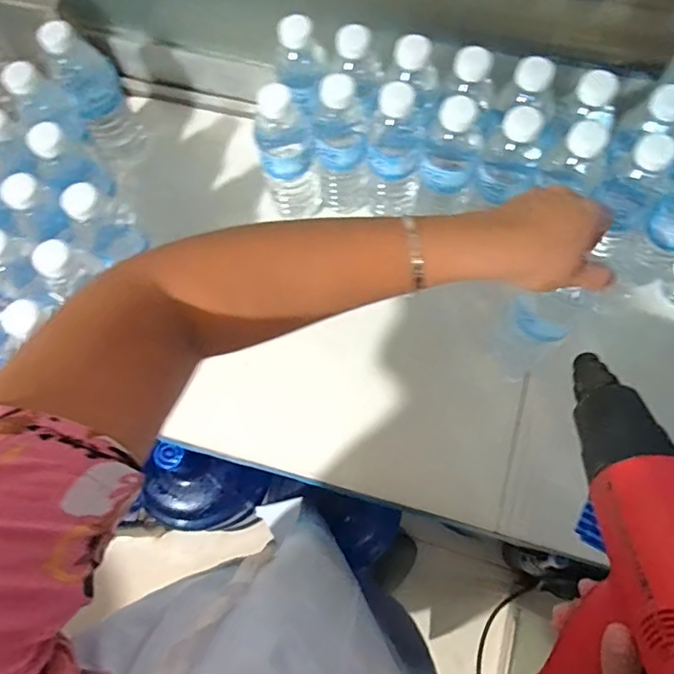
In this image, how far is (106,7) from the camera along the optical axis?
2.225 feet

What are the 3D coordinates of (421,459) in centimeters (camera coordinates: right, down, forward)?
(9.3, 13.5, 57.2)

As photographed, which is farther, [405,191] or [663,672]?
[405,191]

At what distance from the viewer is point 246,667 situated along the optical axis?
9.32 inches

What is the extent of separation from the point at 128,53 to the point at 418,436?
60.1cm

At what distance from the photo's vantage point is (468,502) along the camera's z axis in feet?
1.771

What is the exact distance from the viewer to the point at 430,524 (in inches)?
50.07

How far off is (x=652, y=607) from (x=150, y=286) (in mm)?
333

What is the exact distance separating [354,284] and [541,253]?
5.15 inches

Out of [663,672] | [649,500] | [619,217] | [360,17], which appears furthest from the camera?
[360,17]

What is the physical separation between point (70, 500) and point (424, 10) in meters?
0.557

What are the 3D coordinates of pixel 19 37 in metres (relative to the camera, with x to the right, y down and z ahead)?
(-0.358, -0.336, 0.635)

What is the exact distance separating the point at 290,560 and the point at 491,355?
32.8 cm

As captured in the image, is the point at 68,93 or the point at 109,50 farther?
the point at 109,50

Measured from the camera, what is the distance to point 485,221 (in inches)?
13.95

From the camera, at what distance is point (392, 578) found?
1.264 meters

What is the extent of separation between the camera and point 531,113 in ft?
1.573

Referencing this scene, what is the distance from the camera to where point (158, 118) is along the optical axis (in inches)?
28.61

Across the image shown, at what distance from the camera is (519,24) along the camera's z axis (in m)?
0.557

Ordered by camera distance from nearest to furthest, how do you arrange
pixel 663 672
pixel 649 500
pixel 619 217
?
pixel 663 672, pixel 649 500, pixel 619 217

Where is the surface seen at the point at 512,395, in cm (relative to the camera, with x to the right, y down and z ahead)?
(19.0, 6.5, 57.4)

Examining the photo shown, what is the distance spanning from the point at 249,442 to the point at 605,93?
487mm
